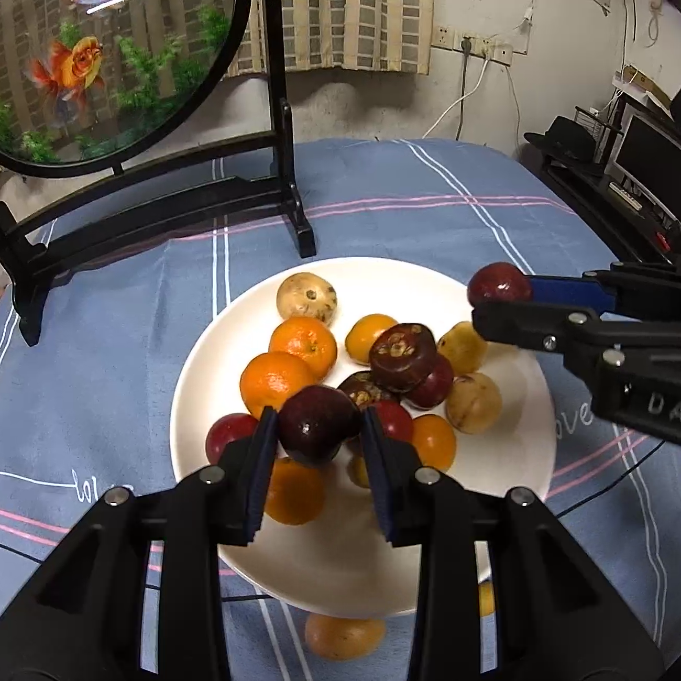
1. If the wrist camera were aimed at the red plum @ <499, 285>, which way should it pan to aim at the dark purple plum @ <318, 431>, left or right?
Left
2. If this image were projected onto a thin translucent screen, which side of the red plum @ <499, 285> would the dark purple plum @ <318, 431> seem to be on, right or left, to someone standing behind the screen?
Right
